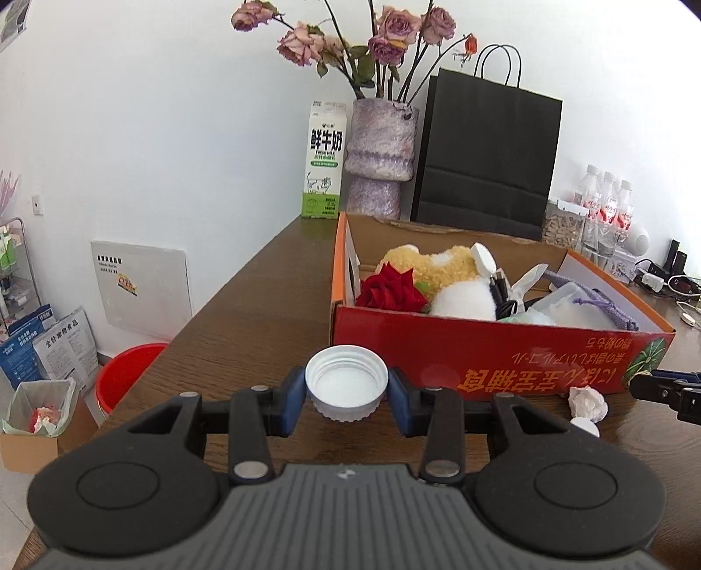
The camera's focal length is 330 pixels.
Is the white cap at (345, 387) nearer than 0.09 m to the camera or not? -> no
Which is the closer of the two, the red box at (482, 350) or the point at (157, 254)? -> the red box at (482, 350)
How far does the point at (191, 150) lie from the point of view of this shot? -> 0.691 m
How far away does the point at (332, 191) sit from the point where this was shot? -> 0.612 m
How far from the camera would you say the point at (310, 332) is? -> 0.279 m
